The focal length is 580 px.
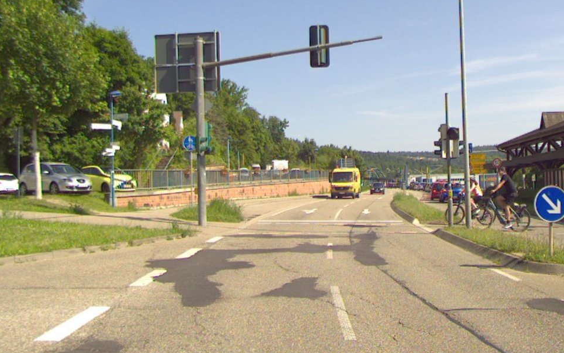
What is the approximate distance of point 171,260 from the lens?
1111 cm

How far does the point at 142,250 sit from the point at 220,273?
3544 millimetres

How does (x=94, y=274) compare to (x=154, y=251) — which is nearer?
(x=94, y=274)

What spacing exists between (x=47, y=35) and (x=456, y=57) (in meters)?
15.0

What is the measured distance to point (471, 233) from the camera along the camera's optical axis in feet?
44.5

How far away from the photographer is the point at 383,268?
9971 millimetres

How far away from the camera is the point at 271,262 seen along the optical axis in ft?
35.8

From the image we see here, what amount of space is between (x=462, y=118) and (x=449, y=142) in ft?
8.73

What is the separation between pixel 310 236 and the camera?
1543cm

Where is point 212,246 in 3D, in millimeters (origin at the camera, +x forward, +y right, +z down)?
(13073, -1534, 1498)

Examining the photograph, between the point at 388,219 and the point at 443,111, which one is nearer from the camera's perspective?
the point at 443,111

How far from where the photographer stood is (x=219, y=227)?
1881 cm

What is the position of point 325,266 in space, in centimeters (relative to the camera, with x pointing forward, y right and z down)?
(1019, 78, 152)

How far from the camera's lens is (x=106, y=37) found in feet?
160

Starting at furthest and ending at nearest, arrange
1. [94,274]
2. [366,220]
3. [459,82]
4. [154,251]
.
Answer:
[366,220]
[459,82]
[154,251]
[94,274]

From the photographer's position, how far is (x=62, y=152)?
46.4 m

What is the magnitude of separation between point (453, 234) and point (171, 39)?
11.6 meters

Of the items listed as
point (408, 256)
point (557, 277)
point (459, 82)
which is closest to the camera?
point (557, 277)

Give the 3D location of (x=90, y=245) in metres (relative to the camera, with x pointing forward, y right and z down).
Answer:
(12.91, -4.13, 1.44)

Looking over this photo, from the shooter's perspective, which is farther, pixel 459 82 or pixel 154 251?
pixel 459 82

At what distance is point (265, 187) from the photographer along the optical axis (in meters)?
50.2

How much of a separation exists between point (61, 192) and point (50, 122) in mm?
20298

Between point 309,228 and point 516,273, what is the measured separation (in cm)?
932
